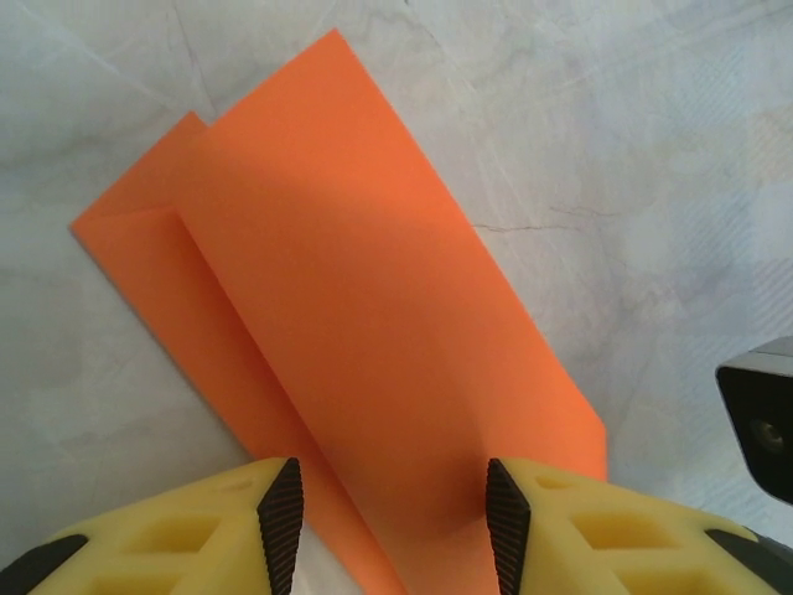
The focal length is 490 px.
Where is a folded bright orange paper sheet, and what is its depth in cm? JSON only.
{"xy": [372, 310], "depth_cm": 9.7}
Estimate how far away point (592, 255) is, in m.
0.19
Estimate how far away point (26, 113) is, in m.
0.08
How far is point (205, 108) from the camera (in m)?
0.10
